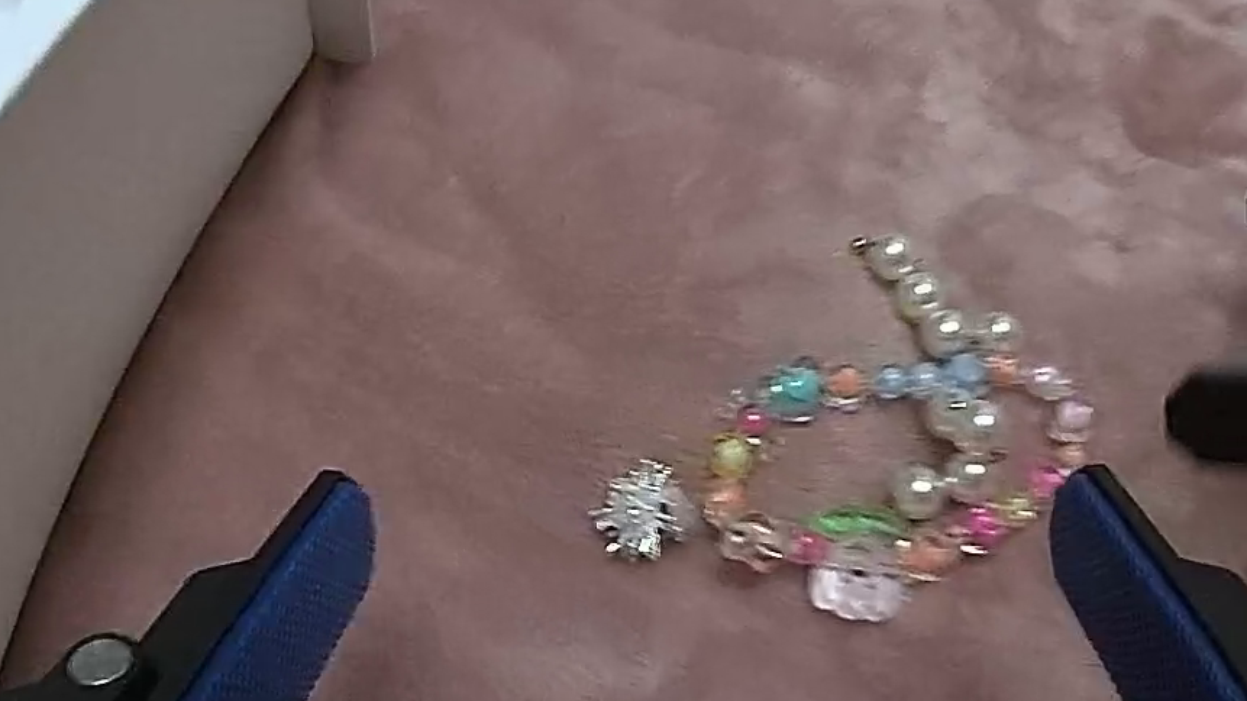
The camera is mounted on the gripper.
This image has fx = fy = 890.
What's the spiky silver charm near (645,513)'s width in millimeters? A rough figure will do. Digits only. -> 19
